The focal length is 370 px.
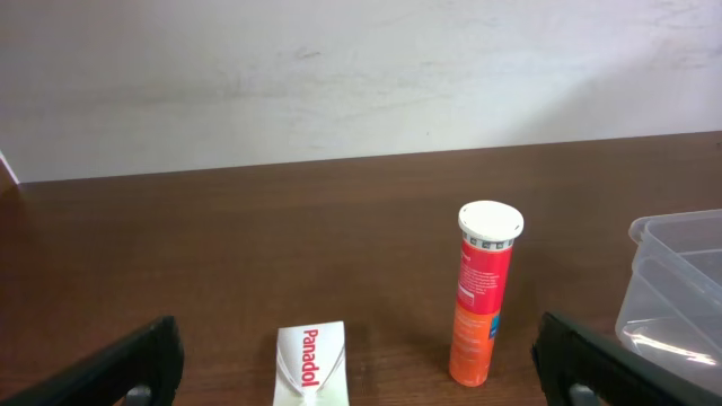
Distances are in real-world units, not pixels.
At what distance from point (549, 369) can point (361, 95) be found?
534 millimetres

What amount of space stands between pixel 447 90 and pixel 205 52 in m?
0.370

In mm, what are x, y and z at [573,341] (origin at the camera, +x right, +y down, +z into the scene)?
(46, 30, 79)

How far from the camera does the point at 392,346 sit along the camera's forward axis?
293 mm

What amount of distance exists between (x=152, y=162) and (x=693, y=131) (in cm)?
93.9

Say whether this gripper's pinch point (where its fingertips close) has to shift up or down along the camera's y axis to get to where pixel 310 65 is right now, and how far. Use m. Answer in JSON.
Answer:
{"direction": "up", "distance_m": 0.242}

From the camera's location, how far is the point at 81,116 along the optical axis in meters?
0.565

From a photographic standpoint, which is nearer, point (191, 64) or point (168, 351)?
point (168, 351)

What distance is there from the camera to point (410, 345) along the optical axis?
0.293 m

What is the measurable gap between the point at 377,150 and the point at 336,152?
0.069 metres

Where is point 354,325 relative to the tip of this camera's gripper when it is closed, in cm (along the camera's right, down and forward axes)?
(-0.5, 7.1, 21.9)

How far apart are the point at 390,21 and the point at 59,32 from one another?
1.530 feet

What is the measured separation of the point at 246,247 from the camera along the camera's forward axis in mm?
421

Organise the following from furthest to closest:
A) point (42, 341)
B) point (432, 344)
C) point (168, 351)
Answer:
point (42, 341) > point (432, 344) > point (168, 351)

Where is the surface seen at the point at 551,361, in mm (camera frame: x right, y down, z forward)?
(46, 38, 88)

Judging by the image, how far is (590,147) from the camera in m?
0.608

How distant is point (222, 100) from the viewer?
0.567 meters

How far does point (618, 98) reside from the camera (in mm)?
604

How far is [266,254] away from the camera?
0.408m

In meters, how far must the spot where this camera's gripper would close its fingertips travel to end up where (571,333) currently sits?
0.050

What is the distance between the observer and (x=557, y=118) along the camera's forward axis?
61.5 cm

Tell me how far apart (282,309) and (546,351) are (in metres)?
0.278

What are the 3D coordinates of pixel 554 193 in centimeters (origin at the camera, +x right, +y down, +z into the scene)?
(25.8, -1.4, 48.8)

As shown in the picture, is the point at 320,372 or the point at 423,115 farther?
the point at 423,115

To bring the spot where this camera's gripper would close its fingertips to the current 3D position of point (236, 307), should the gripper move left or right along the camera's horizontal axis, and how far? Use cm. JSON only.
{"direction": "left", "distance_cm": 11.5}

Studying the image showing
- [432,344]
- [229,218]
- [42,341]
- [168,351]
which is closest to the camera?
[168,351]

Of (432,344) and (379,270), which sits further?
(379,270)
